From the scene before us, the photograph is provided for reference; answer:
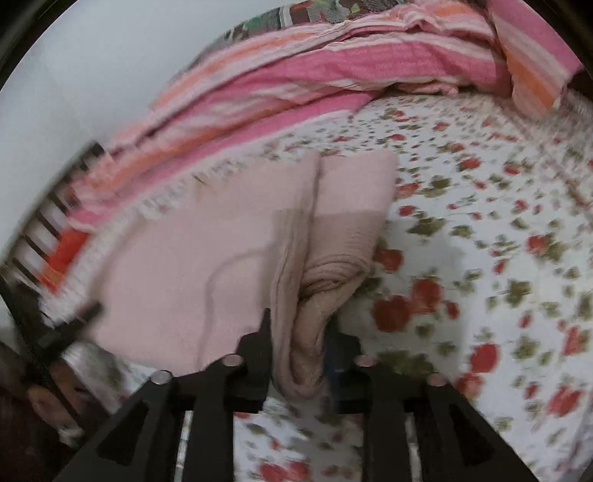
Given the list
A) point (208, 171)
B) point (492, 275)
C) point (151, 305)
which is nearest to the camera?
point (492, 275)

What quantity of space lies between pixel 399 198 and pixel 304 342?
0.14m

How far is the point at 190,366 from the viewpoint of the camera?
143 mm

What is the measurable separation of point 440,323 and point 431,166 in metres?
0.15

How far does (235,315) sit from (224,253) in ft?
0.20

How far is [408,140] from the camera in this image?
24.4 cm

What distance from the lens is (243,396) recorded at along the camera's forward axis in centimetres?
6.3

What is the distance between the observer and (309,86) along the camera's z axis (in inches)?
14.81

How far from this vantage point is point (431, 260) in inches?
5.05

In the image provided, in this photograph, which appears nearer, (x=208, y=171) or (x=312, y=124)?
(x=312, y=124)

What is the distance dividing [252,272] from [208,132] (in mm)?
462

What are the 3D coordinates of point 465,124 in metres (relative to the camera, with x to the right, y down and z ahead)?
(0.226, -0.162, 0.229)

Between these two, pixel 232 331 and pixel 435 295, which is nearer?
pixel 435 295

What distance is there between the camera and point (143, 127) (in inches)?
19.91

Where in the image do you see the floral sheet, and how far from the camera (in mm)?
(486, 263), 108 mm

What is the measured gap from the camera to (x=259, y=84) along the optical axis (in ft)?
1.28

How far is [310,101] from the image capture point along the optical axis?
419 millimetres

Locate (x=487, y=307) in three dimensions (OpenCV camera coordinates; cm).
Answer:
(10.5, 3.4, 9.4)
